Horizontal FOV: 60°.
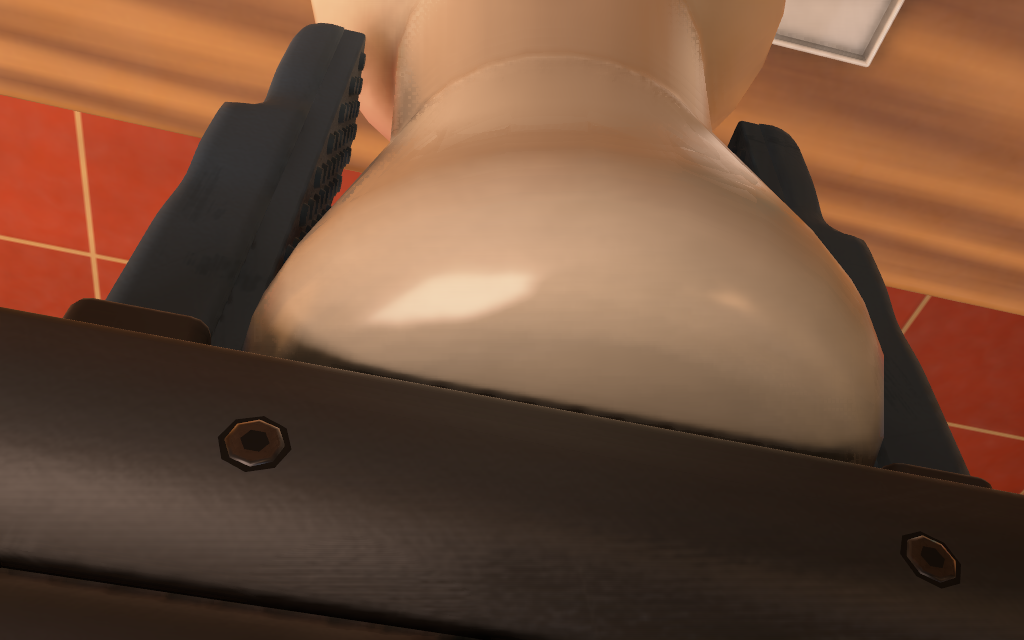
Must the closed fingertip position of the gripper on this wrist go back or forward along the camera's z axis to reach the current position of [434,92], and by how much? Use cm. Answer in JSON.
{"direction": "back", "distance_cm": 4.2}

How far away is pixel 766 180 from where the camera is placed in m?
0.13

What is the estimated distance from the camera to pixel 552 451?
66mm

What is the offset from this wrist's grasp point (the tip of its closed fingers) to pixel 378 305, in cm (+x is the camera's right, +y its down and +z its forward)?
(-1.5, 3.1, -8.2)

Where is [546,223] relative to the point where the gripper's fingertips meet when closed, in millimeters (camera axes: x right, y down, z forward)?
(-3, 25, -85)

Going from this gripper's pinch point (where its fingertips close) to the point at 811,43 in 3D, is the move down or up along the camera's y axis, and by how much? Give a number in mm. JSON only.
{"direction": "up", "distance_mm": 99}

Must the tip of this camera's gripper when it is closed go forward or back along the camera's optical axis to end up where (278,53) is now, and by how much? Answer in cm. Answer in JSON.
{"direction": "forward", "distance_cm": 28.8}

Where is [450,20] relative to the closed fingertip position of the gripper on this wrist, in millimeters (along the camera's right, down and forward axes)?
(-13, -7, -32)

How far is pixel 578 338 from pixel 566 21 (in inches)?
2.21

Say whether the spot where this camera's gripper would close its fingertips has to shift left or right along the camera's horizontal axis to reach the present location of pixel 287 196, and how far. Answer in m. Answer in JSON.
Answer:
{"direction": "left", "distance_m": 0.032}

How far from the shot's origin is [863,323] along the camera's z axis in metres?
0.07

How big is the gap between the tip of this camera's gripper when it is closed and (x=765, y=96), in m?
0.33

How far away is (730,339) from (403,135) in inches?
1.65

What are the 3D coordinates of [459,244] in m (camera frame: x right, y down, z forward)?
(-0.004, -0.006, 0.065)

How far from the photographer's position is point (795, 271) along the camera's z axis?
0.07 metres

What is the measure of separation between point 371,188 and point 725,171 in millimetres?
29

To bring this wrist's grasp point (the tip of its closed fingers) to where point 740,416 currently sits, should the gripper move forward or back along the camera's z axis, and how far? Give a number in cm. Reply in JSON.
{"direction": "back", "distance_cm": 7.8}

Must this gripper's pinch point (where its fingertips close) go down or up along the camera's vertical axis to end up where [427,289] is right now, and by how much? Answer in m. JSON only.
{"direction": "down", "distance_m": 0.030}

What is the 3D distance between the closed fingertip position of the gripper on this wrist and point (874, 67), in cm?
34.2

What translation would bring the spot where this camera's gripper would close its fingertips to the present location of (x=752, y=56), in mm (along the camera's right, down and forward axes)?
(40, -17, 15)
